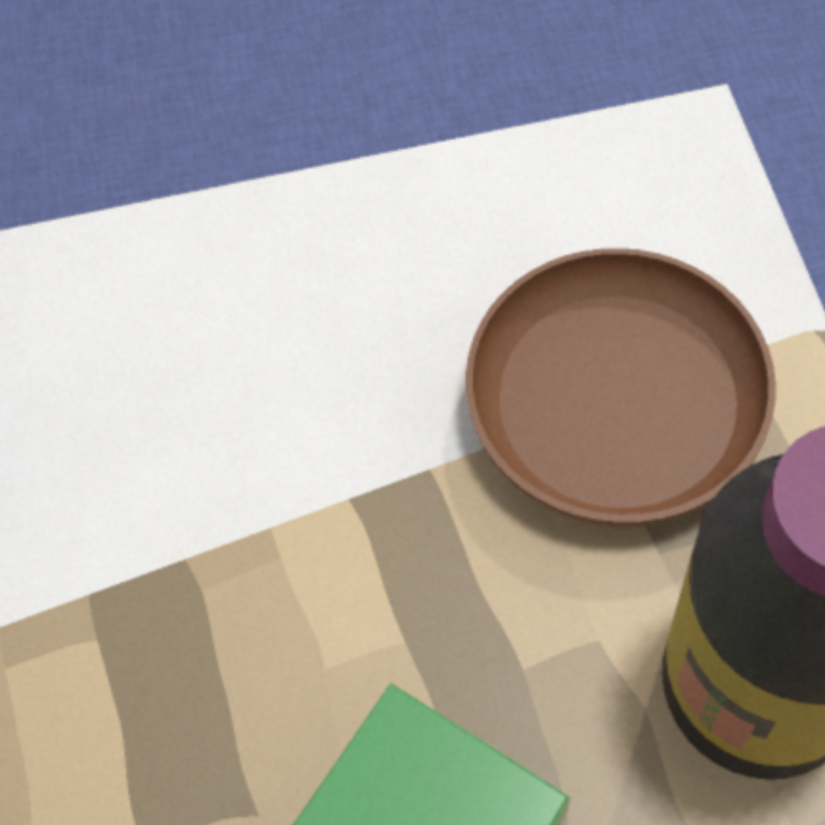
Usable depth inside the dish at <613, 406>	0.5 inches
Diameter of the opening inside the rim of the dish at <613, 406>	3.1 inches
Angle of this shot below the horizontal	63 deg
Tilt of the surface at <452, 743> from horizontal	0 deg
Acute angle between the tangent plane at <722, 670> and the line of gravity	0 deg
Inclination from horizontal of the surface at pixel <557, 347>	0 deg
